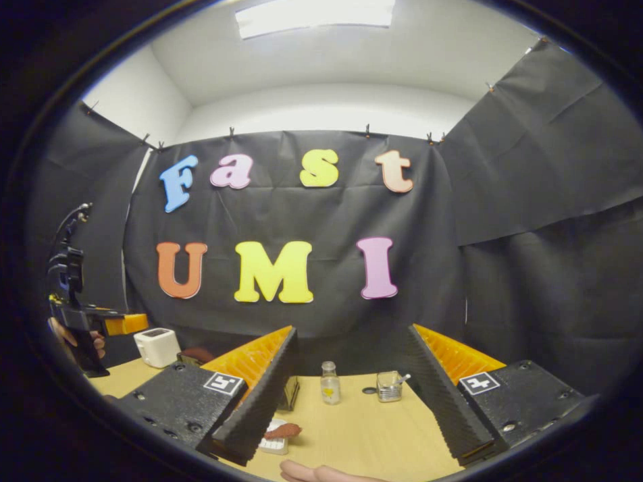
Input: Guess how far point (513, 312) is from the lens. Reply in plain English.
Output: Its depth is about 20.9 inches.
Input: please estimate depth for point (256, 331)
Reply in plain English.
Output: Estimated at 34.3 inches.
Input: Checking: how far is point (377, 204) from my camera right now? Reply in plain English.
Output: The camera is 40.6 inches from point (377, 204).
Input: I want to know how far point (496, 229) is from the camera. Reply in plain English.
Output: 26.3 inches.
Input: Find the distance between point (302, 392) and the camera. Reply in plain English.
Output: Around 24.4 inches.
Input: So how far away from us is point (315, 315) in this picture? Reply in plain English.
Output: Looks like 35.7 inches.
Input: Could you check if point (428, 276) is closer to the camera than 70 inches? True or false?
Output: True.
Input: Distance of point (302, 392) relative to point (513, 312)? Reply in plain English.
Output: Around 34.4 inches, point to point.
